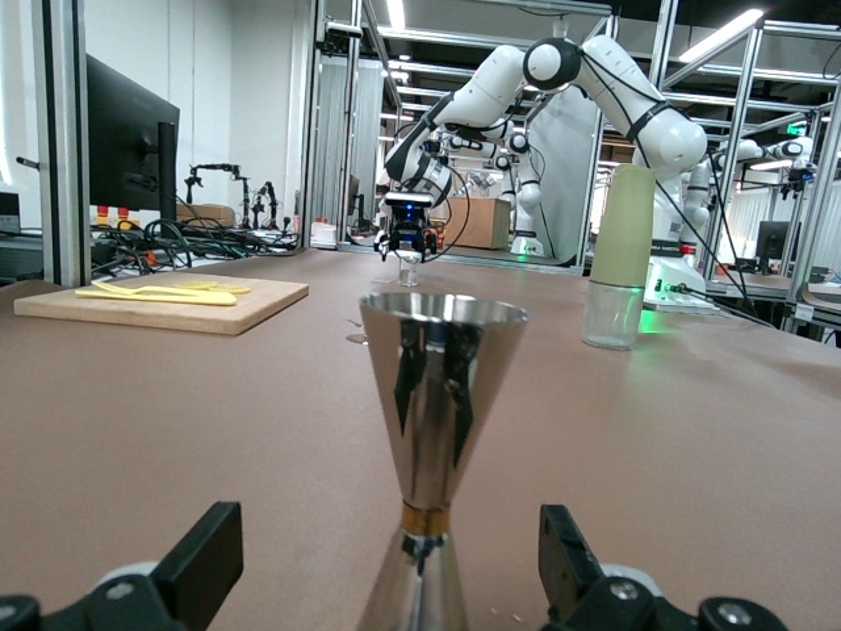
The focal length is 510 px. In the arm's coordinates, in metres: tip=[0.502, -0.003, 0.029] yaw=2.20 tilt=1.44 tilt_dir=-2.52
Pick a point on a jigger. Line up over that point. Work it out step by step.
Jigger: pixel (434, 459)
Going straight down, the gripper lands at: (389, 568)
Gap right in the picture ≈ 0.011 m
Gap up in the picture ≈ -0.019 m, after correcting for the viewing angle (in raw pixels, the point is above the landing spot)
Picture right, in the arm's axes = (cos(yaw), sin(yaw)) = (cos(2.20), sin(2.20)) = (-0.589, 0.808)
Picture up, in the arm's axes = (-sin(yaw), cos(yaw)) = (-0.808, -0.589)
Move = gap right · picture right + gap up · picture up = 0.011 · (-0.589, 0.808) + (-0.019) · (-0.808, -0.589) = (0.009, 0.020) m
Target = tip + move = (0.502, -0.003) + (0.009, 0.020) = (0.511, 0.017) m
Length of the move = √(0.009² + 0.020²) = 0.022 m
Lined up before moving (within 0.02 m)? 0.022 ≥ 0.02, so no
